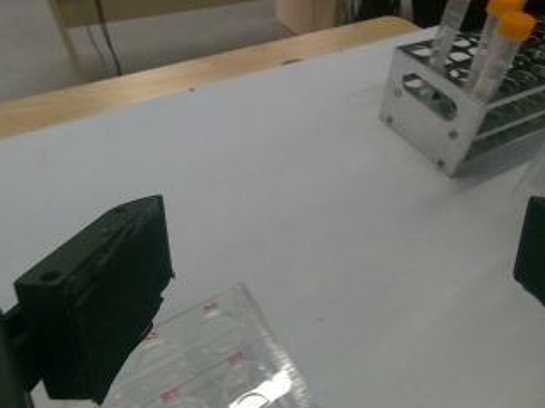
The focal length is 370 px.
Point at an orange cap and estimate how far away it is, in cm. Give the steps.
Position in the image: (516, 22)
Opposite edges: (499, 20), (531, 31)
Size in the image = √((531 − 499)² + (31 − 20)²) = 34 px
Actual size ≈ 2.1 cm
Depth = focal length × actual size ÷ size in the image = 370 × 2.1 ÷ 34 = 22.9 cm
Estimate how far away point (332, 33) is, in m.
0.560
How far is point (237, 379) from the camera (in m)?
0.133
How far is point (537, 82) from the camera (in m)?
0.293
